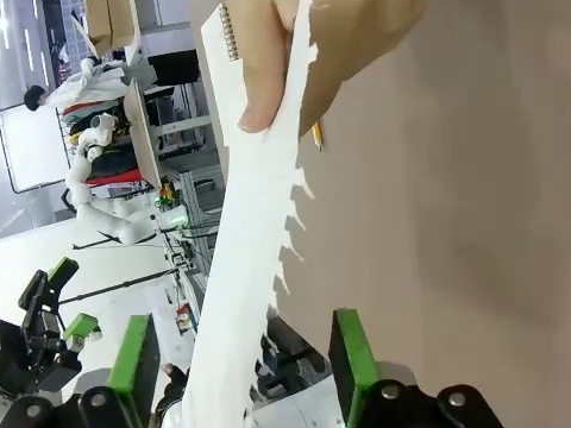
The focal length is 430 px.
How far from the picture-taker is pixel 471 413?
0.088 meters

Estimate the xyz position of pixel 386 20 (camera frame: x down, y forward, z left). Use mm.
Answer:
(-83, 172, -45)

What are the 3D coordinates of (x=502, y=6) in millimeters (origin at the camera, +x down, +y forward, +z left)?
(-110, 193, -118)

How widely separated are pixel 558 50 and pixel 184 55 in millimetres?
3915

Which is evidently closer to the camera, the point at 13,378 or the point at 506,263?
the point at 506,263

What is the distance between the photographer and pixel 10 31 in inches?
166.25

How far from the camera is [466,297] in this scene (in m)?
0.286

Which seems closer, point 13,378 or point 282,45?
point 282,45

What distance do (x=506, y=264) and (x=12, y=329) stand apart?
492 mm

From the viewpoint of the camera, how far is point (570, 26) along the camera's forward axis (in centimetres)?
16.0

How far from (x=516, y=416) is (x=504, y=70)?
0.229 meters

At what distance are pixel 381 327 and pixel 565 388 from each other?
21.7cm

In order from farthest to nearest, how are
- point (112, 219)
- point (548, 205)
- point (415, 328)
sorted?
point (112, 219), point (415, 328), point (548, 205)

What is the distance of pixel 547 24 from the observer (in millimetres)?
172

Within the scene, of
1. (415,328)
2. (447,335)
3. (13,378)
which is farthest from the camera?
(13,378)

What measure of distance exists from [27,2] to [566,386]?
666.6 cm

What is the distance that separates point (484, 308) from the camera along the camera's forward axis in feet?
0.887

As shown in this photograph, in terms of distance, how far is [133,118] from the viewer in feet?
8.186

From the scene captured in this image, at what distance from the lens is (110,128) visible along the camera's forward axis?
2311 millimetres

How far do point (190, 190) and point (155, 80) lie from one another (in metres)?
1.690

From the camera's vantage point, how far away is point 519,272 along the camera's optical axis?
23.6cm

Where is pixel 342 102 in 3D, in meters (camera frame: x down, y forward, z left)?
(-0.098, 0.371, -0.051)
